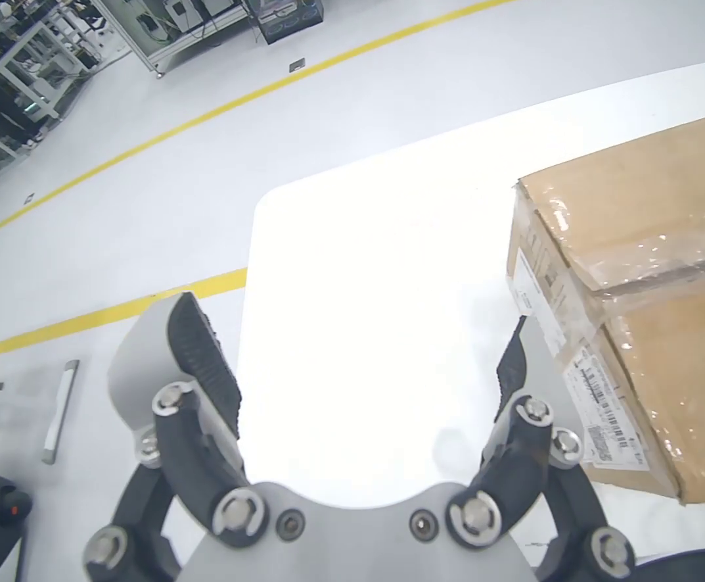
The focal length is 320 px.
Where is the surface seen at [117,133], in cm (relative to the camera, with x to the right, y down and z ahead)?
(-194.4, -130.0, 258.2)

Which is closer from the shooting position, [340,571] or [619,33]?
[340,571]

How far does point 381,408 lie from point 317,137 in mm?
1600

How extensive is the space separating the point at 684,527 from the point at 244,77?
2858 millimetres

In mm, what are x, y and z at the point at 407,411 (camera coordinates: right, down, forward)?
(64, 140, 359)

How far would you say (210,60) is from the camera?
2582 mm

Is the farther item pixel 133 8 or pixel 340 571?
pixel 133 8

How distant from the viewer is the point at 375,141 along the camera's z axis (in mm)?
1492

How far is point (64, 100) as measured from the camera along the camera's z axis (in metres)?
3.478

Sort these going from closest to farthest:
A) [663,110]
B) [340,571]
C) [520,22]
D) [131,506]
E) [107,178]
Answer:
[340,571]
[131,506]
[663,110]
[520,22]
[107,178]

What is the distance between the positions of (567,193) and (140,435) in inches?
11.67

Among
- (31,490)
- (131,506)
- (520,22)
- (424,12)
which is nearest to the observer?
(131,506)

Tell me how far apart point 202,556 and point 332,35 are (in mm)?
2698

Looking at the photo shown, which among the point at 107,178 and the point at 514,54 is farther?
the point at 107,178

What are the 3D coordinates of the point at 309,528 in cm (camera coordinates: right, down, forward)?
(-0.9, 4.7, 5.9)

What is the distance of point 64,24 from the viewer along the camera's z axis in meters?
3.858

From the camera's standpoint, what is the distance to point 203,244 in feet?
5.186

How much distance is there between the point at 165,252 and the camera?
5.453 feet

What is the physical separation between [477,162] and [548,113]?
13.9 cm

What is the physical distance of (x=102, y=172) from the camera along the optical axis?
2356 millimetres

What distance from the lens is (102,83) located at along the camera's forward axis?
338.0cm

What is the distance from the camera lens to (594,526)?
68 mm

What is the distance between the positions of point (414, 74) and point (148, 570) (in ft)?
6.522
